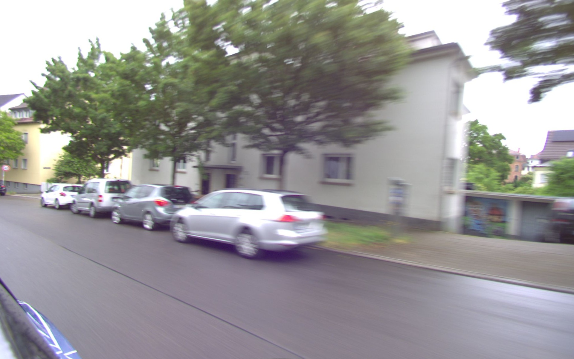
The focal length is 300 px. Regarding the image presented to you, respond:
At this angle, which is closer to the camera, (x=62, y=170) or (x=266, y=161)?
(x=266, y=161)

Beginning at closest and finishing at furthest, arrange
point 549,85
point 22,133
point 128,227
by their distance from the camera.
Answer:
point 549,85 → point 128,227 → point 22,133

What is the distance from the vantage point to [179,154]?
47.2ft

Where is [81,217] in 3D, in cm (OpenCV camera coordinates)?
(-965, 182, 1431)

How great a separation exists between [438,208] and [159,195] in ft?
31.0

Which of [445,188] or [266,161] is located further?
[266,161]

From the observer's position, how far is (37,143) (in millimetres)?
32179

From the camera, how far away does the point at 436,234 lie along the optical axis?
9.34 metres

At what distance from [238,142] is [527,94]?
12.6m

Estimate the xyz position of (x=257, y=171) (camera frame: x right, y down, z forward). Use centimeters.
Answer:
(-130, -34, 1565)

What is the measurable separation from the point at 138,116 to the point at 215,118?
4.83 meters

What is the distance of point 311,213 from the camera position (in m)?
6.46

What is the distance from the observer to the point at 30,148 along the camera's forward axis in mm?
32651

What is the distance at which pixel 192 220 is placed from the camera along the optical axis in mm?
7552

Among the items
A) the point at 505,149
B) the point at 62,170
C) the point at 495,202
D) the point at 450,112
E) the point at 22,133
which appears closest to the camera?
the point at 450,112

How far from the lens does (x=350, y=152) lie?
12195 millimetres

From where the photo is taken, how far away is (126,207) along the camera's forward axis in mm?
11258

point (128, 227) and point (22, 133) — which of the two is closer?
point (128, 227)

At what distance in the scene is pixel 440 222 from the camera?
997 cm

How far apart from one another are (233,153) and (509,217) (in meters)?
15.1

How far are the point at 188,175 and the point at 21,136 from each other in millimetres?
24989

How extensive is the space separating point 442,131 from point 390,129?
234 cm

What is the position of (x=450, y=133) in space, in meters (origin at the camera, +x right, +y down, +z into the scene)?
(5.62, -1.47, 9.98)
